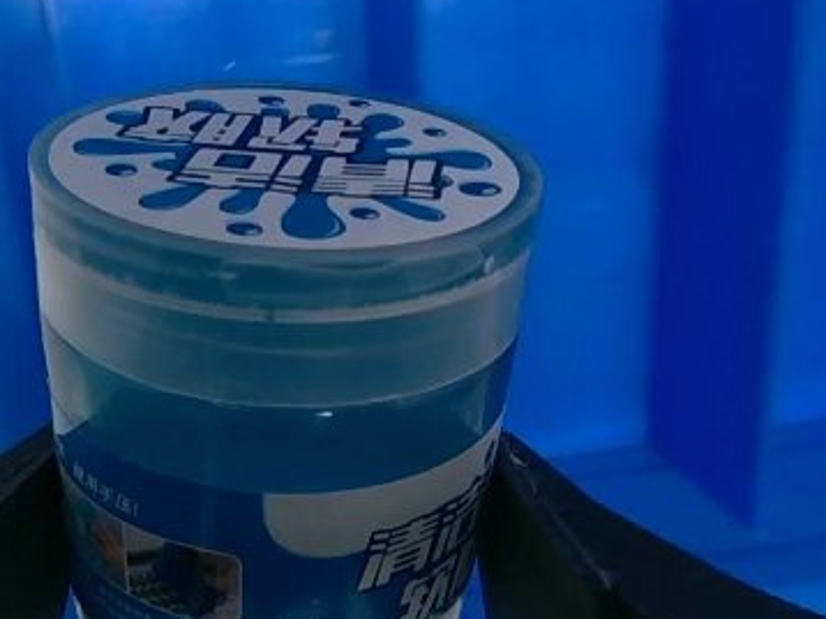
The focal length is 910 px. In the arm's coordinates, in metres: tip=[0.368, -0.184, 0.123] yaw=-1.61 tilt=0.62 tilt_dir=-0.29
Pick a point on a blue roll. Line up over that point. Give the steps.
Blue roll: pixel (284, 363)
Spot straight below the gripper: (277, 447)
Gap right in the picture ~ -0.005 m
Gap up in the picture ~ 0.031 m
Picture right, in the arm's axes = (cos(yaw), sin(yaw)) = (cos(-1.61), sin(-1.61)) = (-0.039, -0.999)
Picture up, in the arm's axes = (-sin(yaw), cos(yaw)) = (0.999, -0.039)
Move = gap right * picture right + gap up * picture up = -0.005 * (-0.039, -0.999) + 0.031 * (0.999, -0.039) = (0.031, 0.004) m
Goal = tip + move = (0.368, -0.184) + (0.031, 0.004) = (0.399, -0.180) m
Distance to move = sqrt(0.031**2 + 0.004**2) = 0.031 m
Lined up to begin with (within 0.02 m)? 0.031 >= 0.02, so no
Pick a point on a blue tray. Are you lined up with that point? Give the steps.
Blue tray: pixel (744, 130)
Spot straight below the gripper: (277, 447)
Gap right in the picture ~ 0.124 m
Gap up in the picture ~ 0.047 m
Picture right, in the arm's axes = (cos(yaw), sin(yaw)) = (cos(-1.61), sin(-1.61)) = (-0.039, -0.999)
Picture up, in the arm's axes = (-sin(yaw), cos(yaw)) = (0.999, -0.039)
Move = gap right * picture right + gap up * picture up = 0.124 * (-0.039, -0.999) + 0.047 * (0.999, -0.039) = (0.042, -0.126) m
Goal = tip + move = (0.368, -0.184) + (0.042, -0.126) = (0.410, -0.310) m
Distance to move = sqrt(0.042**2 + (-0.126)**2) = 0.133 m
Lined up (within 0.02 m)? 0.133 >= 0.02, so no
